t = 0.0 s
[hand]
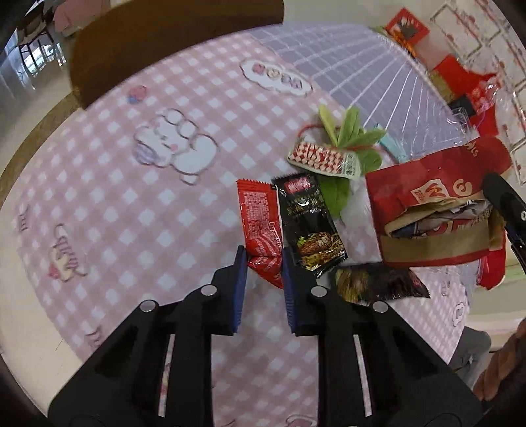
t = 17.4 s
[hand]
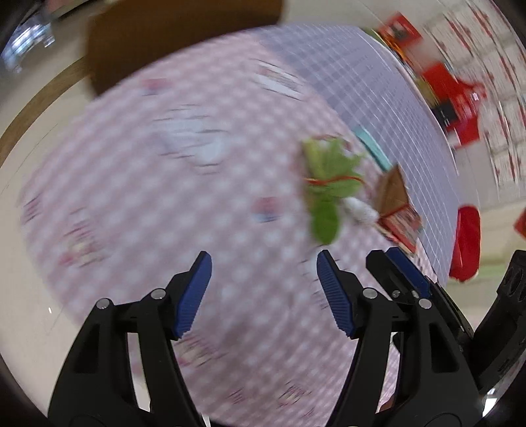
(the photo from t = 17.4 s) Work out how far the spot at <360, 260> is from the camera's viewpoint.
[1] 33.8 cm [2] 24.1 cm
[2]

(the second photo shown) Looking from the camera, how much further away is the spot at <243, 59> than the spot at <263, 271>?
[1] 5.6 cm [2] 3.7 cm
[2]

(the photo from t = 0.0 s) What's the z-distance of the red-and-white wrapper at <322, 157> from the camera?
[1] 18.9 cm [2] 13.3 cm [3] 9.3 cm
[1]

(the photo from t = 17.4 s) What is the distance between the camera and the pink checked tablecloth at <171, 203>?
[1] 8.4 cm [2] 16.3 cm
[2]

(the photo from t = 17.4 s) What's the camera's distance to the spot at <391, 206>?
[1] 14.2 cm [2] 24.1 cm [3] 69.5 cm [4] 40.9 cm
[2]

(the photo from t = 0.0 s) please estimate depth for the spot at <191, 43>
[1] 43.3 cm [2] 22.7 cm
[2]

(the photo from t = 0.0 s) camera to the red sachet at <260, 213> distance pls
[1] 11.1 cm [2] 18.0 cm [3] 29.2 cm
[1]

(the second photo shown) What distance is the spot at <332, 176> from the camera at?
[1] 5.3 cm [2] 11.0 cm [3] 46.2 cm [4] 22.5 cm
[4]

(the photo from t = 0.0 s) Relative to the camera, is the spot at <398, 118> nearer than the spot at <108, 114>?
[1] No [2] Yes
[1]

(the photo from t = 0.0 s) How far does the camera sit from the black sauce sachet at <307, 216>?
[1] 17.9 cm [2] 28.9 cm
[1]

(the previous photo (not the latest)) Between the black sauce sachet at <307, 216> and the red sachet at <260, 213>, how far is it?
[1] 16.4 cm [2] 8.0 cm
[2]

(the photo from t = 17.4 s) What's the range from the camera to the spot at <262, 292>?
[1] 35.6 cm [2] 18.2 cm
[2]

